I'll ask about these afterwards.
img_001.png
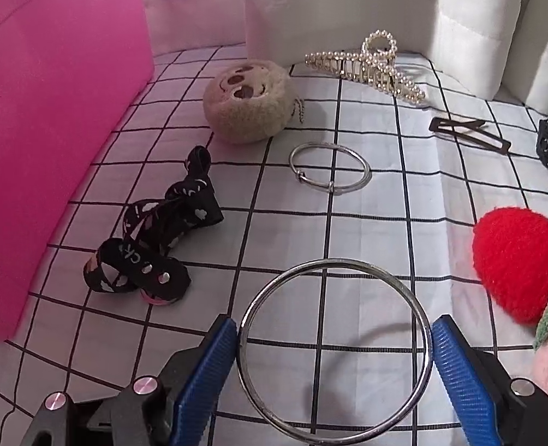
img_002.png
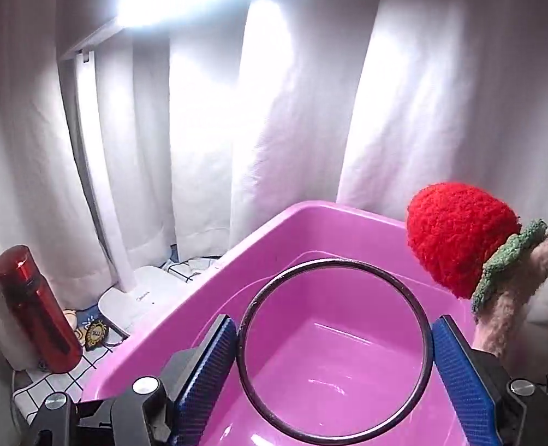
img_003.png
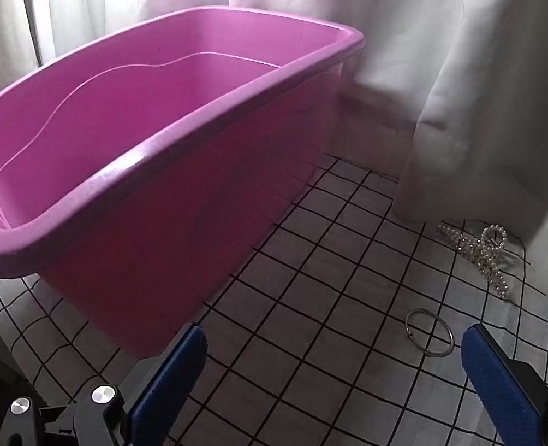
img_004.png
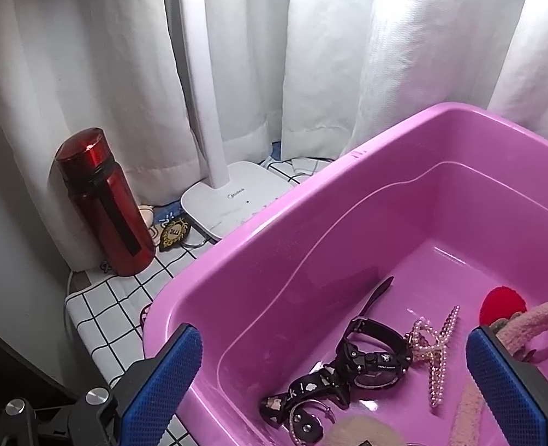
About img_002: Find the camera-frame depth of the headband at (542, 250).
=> 10.6 cm
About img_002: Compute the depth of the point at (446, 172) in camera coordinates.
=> 32.1 cm
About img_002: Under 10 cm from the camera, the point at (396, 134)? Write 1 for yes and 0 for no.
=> 0
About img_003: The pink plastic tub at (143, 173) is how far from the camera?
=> 14.8 cm
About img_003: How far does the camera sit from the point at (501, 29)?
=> 18.7 cm
